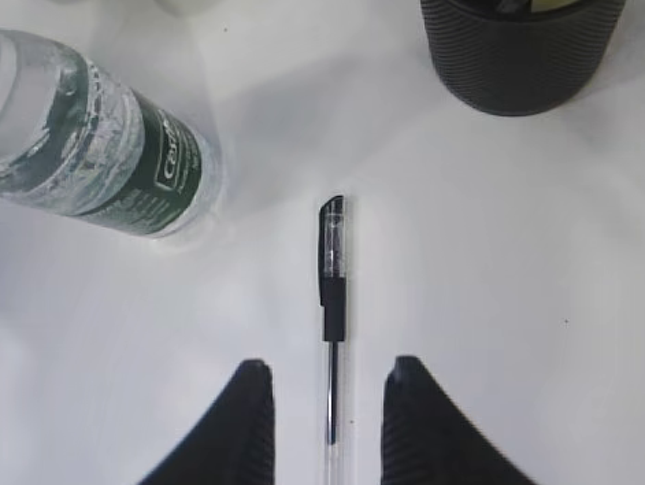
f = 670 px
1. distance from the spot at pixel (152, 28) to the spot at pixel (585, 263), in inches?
About 10 in apart.
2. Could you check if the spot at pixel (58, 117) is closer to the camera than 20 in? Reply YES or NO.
YES
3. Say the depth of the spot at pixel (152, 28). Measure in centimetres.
Close to 36 cm.
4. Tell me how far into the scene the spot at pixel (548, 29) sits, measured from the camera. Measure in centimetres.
Estimated at 21 cm.
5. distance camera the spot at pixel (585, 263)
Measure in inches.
11 in.
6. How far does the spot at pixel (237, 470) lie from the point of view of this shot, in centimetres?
It's roughly 8 cm from the lens.
